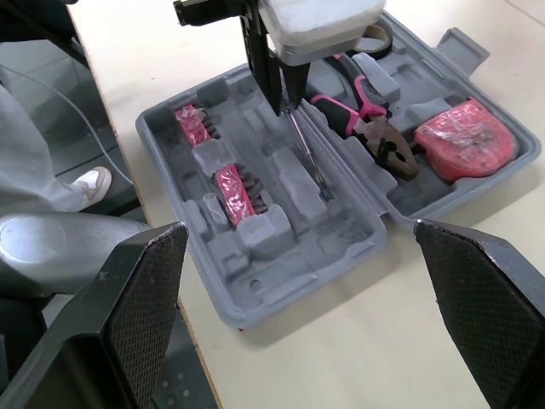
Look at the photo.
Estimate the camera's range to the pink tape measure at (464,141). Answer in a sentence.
The z-distance from the camera to the pink tape measure at (464,141) is 229 mm.
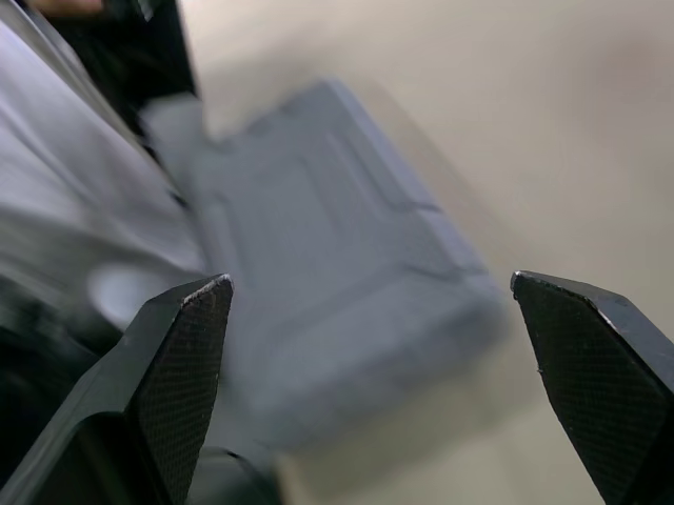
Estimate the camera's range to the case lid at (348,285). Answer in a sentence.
The z-distance from the camera to the case lid at (348,285) is 176 mm.
